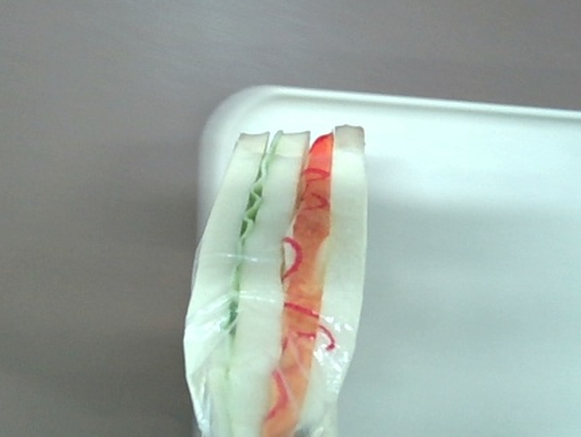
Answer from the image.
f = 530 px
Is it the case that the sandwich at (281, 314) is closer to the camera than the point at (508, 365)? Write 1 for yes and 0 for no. 1
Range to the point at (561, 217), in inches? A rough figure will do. 11 inches
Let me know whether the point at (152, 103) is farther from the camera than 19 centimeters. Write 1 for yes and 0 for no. 1
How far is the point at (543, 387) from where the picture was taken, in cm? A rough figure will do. 29 centimeters
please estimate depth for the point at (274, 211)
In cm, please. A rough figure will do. 15 centimeters
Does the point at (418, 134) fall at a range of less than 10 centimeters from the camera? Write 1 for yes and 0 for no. 0
